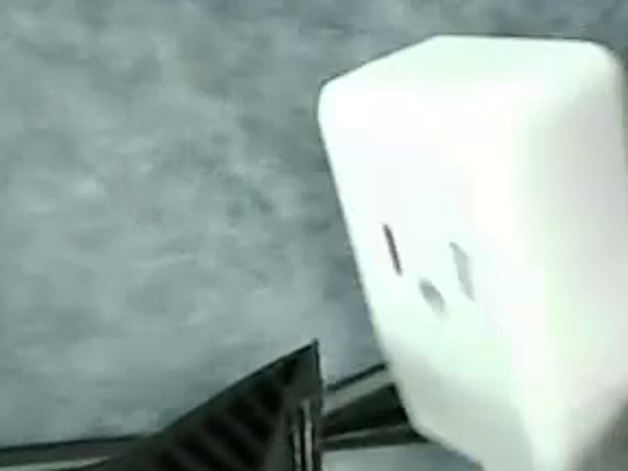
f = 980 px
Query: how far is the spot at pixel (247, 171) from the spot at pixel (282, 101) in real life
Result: 1.1 centimetres
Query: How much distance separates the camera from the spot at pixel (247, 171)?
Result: 13.6 centimetres
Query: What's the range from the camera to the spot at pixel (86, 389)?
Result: 15.2 centimetres
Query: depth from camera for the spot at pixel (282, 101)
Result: 13.2 centimetres
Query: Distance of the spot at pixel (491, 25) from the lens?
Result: 12.2 centimetres
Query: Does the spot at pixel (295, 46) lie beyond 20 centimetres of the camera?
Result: Nope
